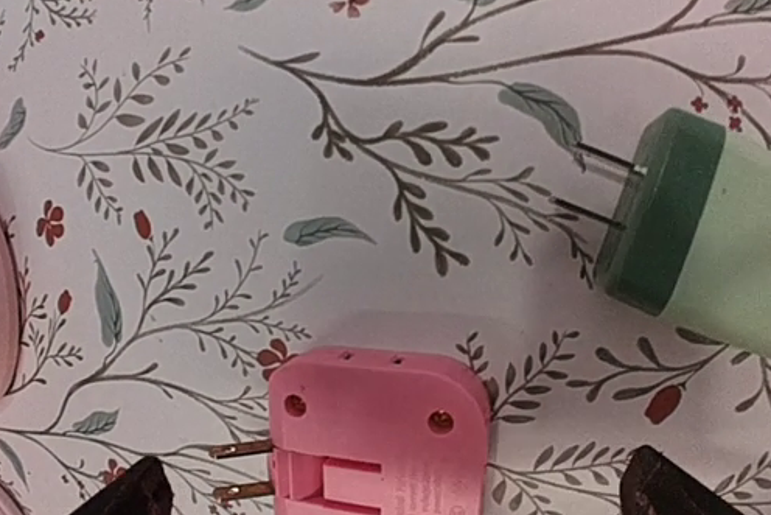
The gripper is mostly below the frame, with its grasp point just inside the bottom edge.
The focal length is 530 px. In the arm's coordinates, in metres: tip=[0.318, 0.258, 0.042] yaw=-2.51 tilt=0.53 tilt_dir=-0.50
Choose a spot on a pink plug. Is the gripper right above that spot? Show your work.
Pink plug: at (378, 461)
Where the gripper would land: (417, 450)
Offset right in the image ≈ -0.010 m
Offset up in the image ≈ -0.003 m
Image right, in the arm's axes = (cos(yaw), sin(yaw)) = (cos(-2.51), sin(-2.51)) = (-0.807, -0.590)
Image up, in the arm's axes = (-sin(yaw), cos(yaw)) = (0.590, -0.807)
Move = offset right * image right + offset up * image up = -0.010 * (-0.807, -0.590) + (-0.003) * (0.590, -0.807) = (0.006, 0.008) m
Goal = tip + move = (0.318, 0.258) + (0.006, 0.008) = (0.324, 0.266) m
Length of the move = sqrt(0.006^2 + 0.008^2) = 0.010 m
Lined up (within 0.02 m)? 0.010 < 0.02, so yes
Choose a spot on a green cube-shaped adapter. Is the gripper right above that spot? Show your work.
Green cube-shaped adapter: at (717, 241)
Where the gripper would land: (417, 450)
Offset right in the image ≈ 0.062 m
Offset up in the image ≈ 0.048 m
Image right, in the arm's axes = (cos(yaw), sin(yaw)) = (cos(-2.51), sin(-2.51)) = (-0.807, -0.590)
Image up, in the arm's axes = (-sin(yaw), cos(yaw)) = (0.590, -0.807)
Move = offset right * image right + offset up * image up = 0.062 * (-0.807, -0.590) + 0.048 * (0.590, -0.807) = (-0.022, -0.075) m
Goal = tip + move = (0.318, 0.258) + (-0.022, -0.075) = (0.296, 0.183) m
Length of the move = sqrt((-0.022)^2 + (-0.075)^2) = 0.078 m
Lined up (within 0.02 m)? 0.078 >= 0.02, so no
